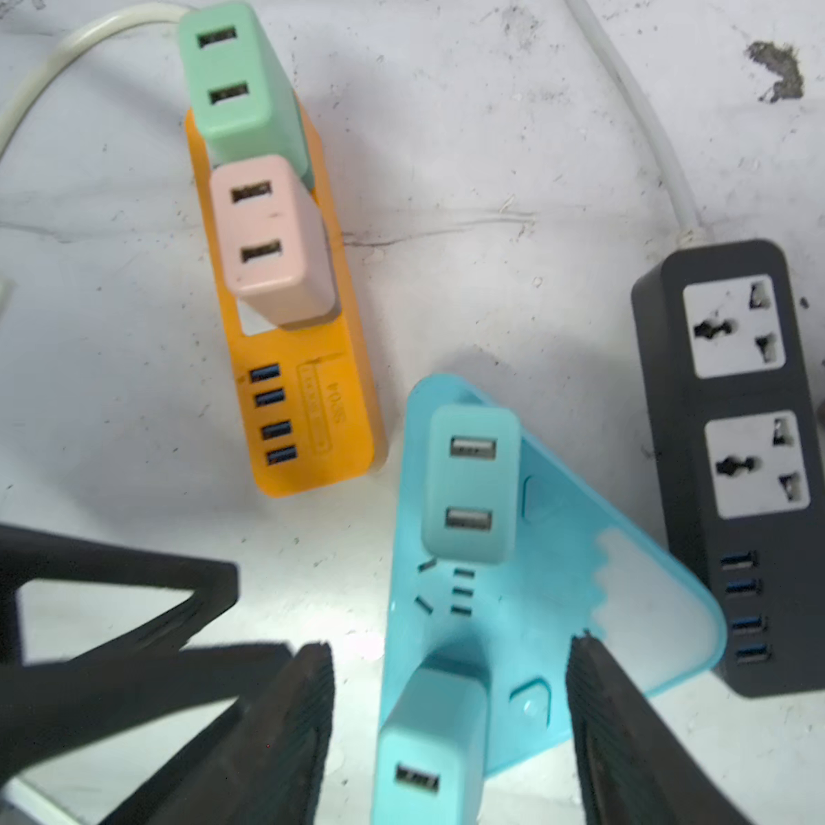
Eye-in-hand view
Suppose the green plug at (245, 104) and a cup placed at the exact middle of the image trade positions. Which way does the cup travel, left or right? left
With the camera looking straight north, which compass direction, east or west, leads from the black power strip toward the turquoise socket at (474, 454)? west
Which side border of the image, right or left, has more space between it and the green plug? right
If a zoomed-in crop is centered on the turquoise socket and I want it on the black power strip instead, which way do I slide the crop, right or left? right
